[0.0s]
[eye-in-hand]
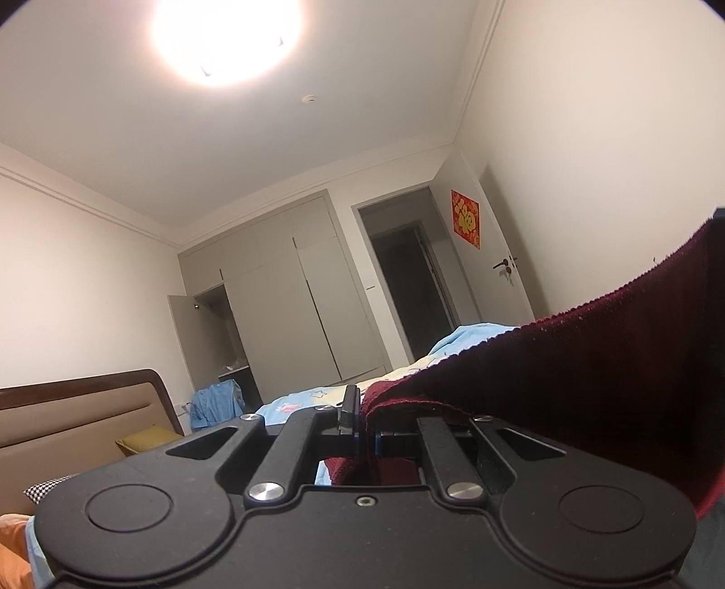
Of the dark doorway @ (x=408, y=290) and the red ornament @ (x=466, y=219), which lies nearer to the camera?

the red ornament

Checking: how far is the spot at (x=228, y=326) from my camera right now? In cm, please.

366 cm

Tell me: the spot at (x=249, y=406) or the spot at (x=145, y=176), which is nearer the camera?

the spot at (x=145, y=176)

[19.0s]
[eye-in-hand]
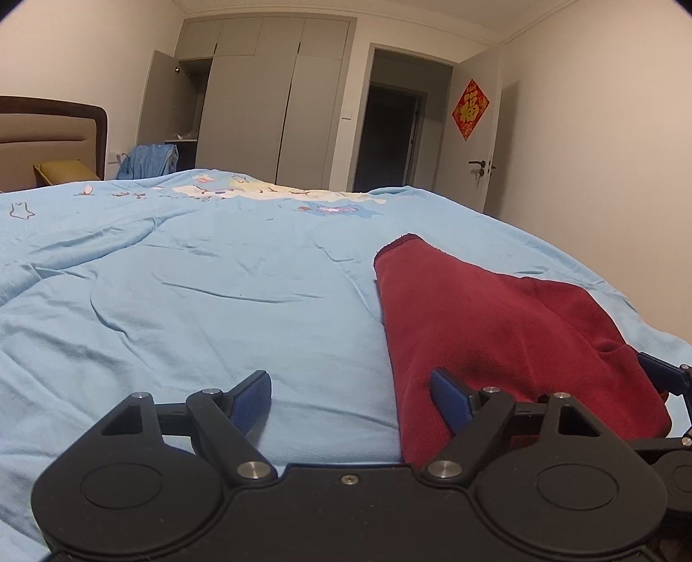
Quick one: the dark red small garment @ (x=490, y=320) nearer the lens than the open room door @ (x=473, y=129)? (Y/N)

Y

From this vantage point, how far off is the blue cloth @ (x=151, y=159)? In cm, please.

214 cm

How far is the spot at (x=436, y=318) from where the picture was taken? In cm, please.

19 cm

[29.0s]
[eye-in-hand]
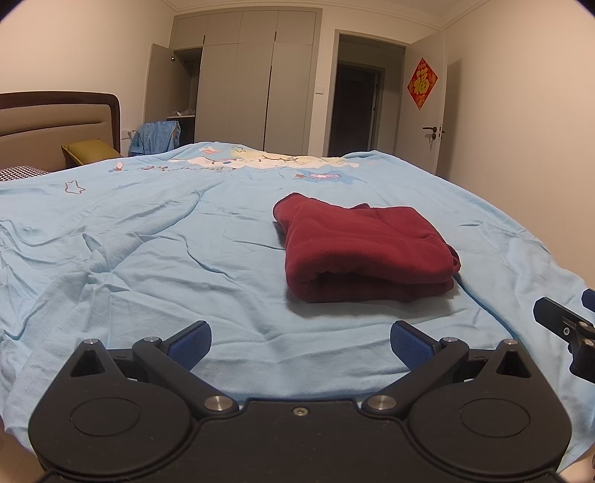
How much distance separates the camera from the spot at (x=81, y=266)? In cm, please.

23 cm

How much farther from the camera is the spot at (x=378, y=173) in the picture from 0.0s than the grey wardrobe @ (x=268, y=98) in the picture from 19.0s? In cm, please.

65 cm

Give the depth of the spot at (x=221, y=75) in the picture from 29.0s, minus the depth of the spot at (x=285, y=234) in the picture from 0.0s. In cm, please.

-71 cm

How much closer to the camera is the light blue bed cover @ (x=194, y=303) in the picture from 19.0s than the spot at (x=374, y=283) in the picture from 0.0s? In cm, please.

287 cm

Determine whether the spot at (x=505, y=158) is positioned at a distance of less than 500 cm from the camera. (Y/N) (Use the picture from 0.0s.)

Y

